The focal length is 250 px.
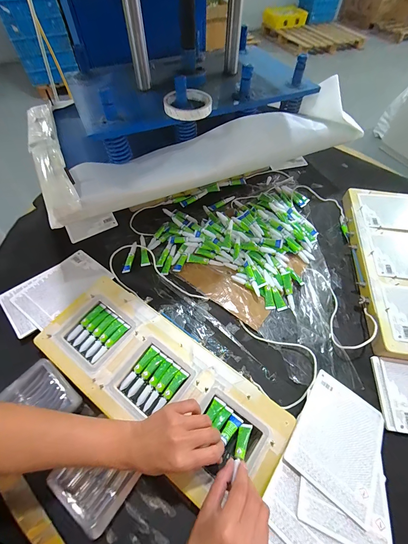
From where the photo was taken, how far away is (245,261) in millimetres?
543

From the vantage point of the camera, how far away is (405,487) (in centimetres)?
38.6

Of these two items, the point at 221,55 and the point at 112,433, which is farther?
the point at 221,55

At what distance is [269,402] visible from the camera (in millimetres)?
393

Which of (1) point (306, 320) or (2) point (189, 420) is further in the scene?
(1) point (306, 320)

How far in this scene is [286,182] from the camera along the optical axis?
69.3 centimetres

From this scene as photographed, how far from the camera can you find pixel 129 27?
441 millimetres

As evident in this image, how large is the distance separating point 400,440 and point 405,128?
2440 mm

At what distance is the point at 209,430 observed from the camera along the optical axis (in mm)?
320

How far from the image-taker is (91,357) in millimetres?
426

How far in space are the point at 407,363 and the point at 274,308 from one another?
244 millimetres

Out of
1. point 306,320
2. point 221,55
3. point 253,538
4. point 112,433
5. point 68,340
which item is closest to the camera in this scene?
point 253,538

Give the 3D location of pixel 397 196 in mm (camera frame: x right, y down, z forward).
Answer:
(491, -191, 636)

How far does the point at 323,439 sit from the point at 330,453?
0.060 feet

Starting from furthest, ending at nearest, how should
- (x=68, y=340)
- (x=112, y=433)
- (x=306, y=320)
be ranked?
(x=306, y=320), (x=68, y=340), (x=112, y=433)

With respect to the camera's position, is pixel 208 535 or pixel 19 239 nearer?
pixel 208 535

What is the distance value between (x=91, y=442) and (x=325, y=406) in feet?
1.136

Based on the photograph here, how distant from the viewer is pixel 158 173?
0.485 metres

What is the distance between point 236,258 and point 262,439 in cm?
32.4

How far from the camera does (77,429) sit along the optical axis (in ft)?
1.011

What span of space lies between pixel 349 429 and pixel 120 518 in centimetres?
35.5

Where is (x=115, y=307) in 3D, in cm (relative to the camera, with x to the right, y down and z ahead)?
(-16.7, 6.7, 47.4)

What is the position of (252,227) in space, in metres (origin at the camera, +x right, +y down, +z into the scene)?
(0.112, -0.105, 0.584)
